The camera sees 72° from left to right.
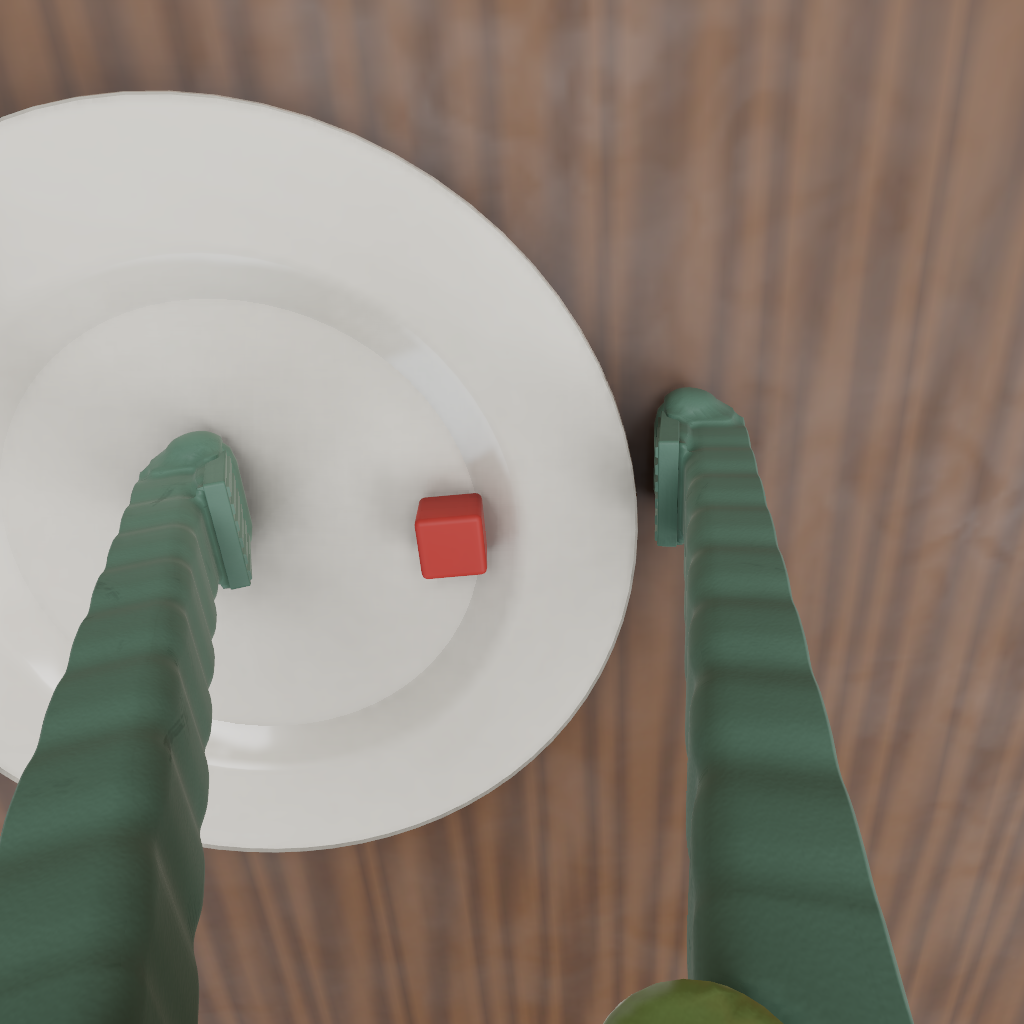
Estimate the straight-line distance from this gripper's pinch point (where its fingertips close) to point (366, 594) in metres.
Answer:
0.056

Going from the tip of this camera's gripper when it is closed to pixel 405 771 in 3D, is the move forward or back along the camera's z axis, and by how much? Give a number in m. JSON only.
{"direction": "forward", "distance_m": 0.035}

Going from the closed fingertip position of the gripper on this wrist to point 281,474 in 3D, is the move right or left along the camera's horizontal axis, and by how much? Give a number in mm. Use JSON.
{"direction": "left", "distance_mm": 55}

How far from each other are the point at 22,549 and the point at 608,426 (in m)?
0.199

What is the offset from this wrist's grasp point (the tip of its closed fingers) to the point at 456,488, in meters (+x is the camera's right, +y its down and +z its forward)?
(0.002, 0.007, 0.001)

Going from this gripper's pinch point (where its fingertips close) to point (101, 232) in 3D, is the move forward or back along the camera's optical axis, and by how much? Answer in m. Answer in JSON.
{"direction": "back", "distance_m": 0.043}

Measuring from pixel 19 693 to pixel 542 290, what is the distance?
22.7cm

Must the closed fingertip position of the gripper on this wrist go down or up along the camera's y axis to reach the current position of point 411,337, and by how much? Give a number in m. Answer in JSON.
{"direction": "up", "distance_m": 0.037}

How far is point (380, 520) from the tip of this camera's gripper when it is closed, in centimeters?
3.0

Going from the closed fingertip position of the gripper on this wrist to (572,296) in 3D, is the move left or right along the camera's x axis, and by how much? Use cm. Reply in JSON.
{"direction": "right", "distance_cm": 3.8}

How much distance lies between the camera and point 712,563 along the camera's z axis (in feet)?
0.431

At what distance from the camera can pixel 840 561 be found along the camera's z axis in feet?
0.841

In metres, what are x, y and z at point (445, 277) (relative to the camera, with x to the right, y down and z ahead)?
(-0.019, -0.065, 0.196)

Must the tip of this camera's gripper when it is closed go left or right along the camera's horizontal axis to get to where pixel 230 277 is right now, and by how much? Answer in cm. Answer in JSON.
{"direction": "left", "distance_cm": 6.0}

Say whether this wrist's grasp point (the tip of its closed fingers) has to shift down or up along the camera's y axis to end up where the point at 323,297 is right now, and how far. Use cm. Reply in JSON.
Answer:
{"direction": "up", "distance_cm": 4.7}

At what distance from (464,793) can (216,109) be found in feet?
0.775

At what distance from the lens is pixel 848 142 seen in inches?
7.93

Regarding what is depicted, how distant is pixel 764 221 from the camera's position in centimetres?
20.9

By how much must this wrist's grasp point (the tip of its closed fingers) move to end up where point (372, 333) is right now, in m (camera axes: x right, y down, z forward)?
(-0.021, -0.039, -0.024)

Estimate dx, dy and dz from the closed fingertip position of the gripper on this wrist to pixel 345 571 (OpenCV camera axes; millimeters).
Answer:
(-38, 35, 12)
